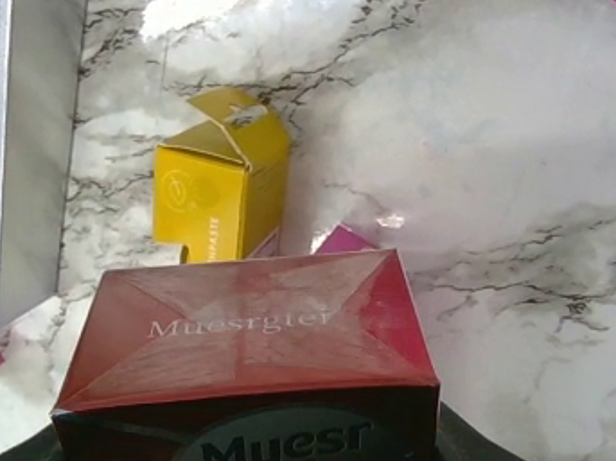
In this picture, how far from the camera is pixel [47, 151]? 26.6 centimeters
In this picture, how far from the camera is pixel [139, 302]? 12.2 centimeters
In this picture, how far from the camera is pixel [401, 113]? 22.7 centimeters
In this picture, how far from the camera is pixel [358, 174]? 23.9 centimeters
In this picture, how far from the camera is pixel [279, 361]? 10.3 centimeters
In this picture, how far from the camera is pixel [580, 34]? 20.2 centimeters
